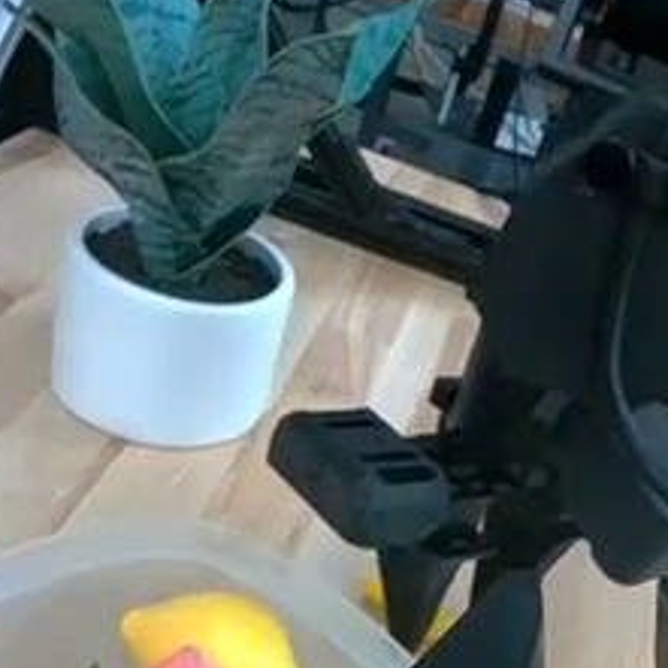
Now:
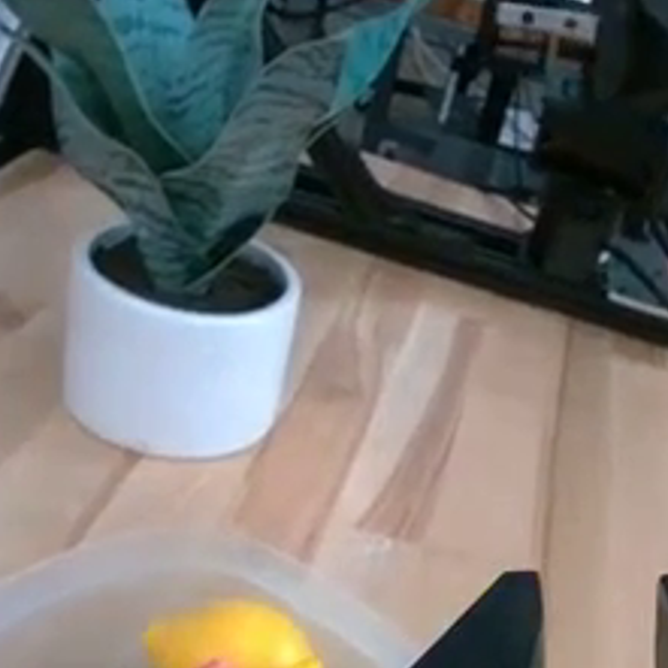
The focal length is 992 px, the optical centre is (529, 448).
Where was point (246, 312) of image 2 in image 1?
[238, 302]
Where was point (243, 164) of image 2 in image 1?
[243, 154]
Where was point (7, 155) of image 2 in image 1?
[4, 133]
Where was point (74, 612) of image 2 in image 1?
[53, 597]
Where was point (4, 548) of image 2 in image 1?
out of view
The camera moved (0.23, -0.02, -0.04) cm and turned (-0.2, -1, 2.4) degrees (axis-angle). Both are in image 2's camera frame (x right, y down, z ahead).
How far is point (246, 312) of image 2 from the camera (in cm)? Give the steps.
In image 1: (238, 302)
Lens distortion: small
With the camera's turn undone = (238, 302) rotated by (0.2, 1, -2.4) degrees = (251, 311)
Shift in x = 251 - 246 = 5 px, too small to triangulate
Depth ≈ 43.8 cm
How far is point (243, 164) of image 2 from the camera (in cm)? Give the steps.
In image 1: (243, 154)
Lens distortion: small
With the camera's turn undone = (243, 154) rotated by (0.2, 1, -2.4) degrees = (249, 164)
Shift in x = 249 - 243 = 6 px, too small to triangulate
Depth ≈ 36.9 cm
